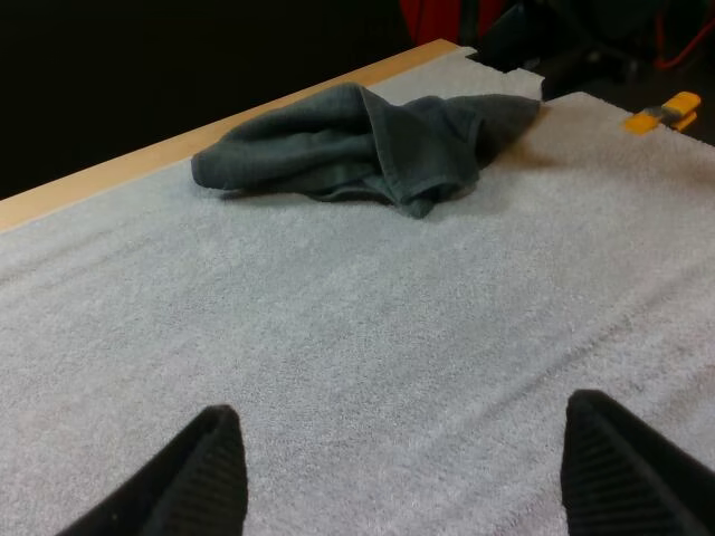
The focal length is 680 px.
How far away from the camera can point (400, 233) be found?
0.603 meters

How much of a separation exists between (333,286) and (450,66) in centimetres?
44.4

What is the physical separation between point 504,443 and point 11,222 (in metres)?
0.500

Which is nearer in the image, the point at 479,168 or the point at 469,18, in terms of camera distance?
the point at 479,168

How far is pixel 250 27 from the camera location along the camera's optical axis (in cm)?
85.8

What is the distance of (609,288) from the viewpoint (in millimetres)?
531

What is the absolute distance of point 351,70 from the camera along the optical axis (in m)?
0.964

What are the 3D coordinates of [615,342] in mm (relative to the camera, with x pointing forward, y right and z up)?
(487, 173, -44)

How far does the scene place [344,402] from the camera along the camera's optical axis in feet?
1.502

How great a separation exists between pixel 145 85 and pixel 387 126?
0.358m

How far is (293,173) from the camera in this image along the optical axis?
651mm

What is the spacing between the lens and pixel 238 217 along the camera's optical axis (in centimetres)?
63.3

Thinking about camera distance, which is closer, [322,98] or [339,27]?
[322,98]

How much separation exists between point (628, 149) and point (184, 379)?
489 mm

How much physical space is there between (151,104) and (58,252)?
0.996ft

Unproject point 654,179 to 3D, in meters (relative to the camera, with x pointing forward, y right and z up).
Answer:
(0.647, 0.266, 0.095)

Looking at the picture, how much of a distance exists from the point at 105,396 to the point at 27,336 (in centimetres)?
10.0

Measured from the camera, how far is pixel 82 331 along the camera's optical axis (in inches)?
20.66

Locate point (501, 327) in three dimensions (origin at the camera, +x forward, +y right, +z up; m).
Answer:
(0.504, 0.096, -0.035)

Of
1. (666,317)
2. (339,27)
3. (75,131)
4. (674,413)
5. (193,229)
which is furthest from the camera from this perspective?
(339,27)

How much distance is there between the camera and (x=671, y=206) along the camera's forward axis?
0.611m

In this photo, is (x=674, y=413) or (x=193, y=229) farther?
(x=193, y=229)

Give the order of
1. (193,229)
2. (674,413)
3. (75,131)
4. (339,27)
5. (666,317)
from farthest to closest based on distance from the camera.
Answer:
1. (339,27)
2. (75,131)
3. (193,229)
4. (666,317)
5. (674,413)
